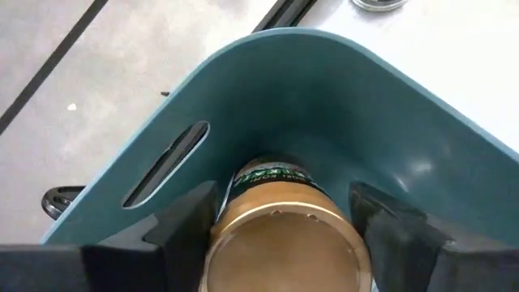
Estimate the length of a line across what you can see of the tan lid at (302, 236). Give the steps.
Real size ≈ 4.8 cm
Opposite edges: (214, 236), (359, 236)
Size in pixels = 359 - 214 = 145 px
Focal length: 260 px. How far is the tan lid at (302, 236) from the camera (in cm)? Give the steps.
Depth = focal length · real size / size in pixels = 260 · 4.8 / 145 = 8.6 cm
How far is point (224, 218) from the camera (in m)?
0.09
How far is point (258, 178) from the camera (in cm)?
11.5
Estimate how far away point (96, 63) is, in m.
1.29
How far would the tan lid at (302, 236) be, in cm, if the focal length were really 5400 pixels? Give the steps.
Depth = focal length · real size / size in pixels = 5400 · 4.8 / 145 = 178.8 cm
